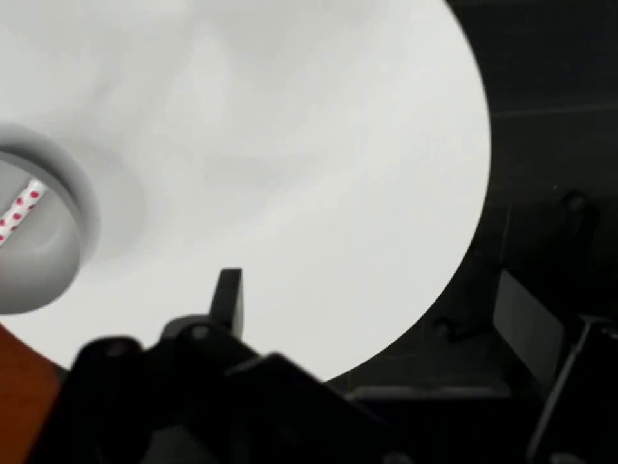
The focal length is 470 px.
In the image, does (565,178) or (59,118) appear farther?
(565,178)

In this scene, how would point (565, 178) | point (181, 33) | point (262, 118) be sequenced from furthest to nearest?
point (565, 178), point (262, 118), point (181, 33)

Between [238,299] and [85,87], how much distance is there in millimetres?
387

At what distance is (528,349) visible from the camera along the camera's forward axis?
0.144 metres

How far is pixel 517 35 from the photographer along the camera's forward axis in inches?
55.05

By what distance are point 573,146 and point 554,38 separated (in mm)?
365

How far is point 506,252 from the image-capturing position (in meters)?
1.753

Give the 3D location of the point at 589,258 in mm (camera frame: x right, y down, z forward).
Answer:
(1041, 98, 1828)

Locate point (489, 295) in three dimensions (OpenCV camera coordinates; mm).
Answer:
(677, 240, 1828)

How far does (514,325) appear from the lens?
0.497ft

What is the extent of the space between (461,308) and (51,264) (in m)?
1.611

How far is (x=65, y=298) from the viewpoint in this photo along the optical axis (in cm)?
54.2

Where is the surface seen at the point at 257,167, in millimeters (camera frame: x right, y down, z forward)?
(-55, -68, 502)

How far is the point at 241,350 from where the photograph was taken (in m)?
0.105

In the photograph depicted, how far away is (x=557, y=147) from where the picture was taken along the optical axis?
158.6 cm

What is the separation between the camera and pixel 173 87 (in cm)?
44.8

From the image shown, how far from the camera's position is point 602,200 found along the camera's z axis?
1706 mm

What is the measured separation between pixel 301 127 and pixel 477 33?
1.109 metres

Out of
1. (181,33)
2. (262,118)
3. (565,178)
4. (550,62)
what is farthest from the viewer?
(565,178)

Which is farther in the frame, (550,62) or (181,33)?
(550,62)

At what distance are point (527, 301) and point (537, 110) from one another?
1.566 meters

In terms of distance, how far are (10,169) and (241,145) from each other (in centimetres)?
23.0
